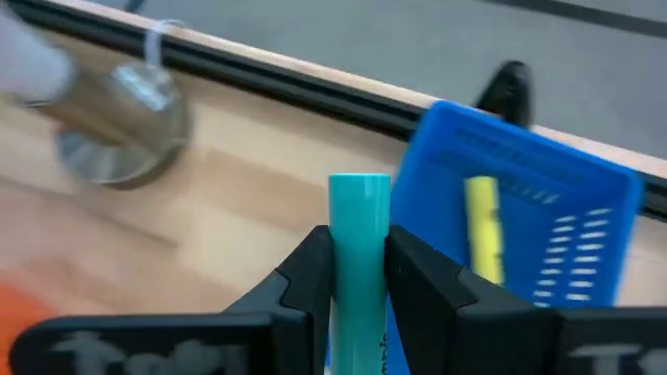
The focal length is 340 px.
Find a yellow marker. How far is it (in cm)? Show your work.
Position in the image: (485, 229)
Endpoints: (468, 232), (500, 229)
Span in pixels = √((500 − 468)² + (232 − 229)²) = 32 px
Actual span ≈ 1.9 cm
Distance = focal length × actual span ÷ span in pixels = 340 × 1.9 ÷ 32 = 20.2 cm
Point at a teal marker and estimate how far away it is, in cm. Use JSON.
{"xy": [360, 191], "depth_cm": 9.9}
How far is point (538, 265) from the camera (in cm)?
21.4
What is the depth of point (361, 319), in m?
0.099
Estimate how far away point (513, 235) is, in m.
0.221
